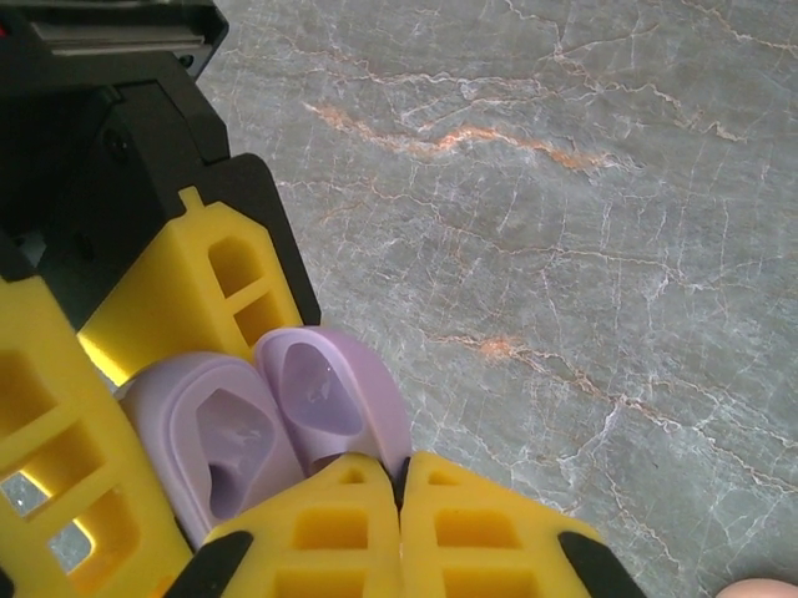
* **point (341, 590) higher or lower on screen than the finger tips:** lower
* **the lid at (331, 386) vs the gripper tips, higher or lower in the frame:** higher
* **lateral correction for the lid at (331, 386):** left
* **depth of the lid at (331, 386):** 8 cm
